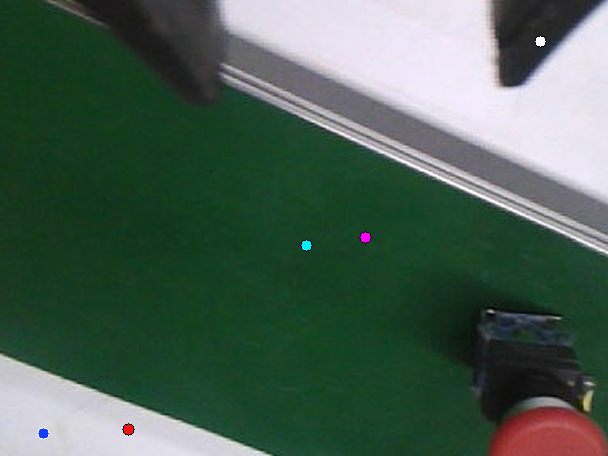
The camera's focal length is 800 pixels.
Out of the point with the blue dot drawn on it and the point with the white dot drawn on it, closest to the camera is the point with the white dot drawn on it.
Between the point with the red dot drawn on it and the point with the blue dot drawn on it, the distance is 47 millimeters.
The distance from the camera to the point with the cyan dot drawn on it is 310 millimeters.
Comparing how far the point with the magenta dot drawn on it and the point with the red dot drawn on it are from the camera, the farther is the point with the red dot drawn on it.
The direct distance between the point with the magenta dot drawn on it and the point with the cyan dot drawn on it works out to 23 millimeters.
